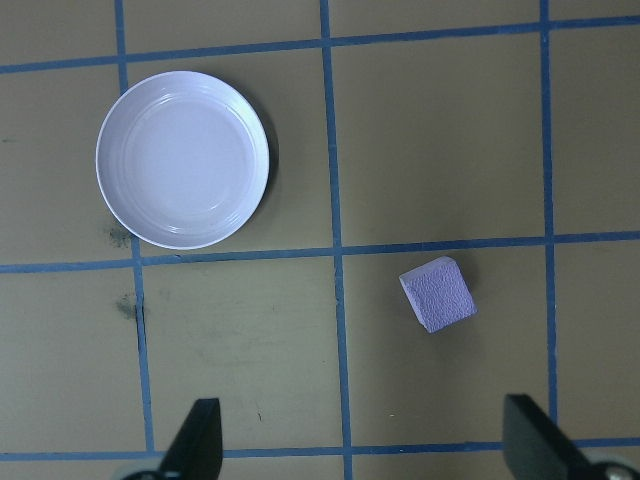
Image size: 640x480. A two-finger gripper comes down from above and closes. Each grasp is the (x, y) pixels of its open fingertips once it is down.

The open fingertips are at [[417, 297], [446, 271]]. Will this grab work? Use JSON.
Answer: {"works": false, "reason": "too_narrow"}

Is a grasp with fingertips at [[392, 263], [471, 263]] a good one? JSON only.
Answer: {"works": false, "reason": "slips"}

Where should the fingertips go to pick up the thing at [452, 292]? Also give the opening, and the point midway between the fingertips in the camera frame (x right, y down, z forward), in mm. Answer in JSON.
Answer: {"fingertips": [[403, 306], [469, 276]], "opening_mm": 78, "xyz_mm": [120, 59, 502]}

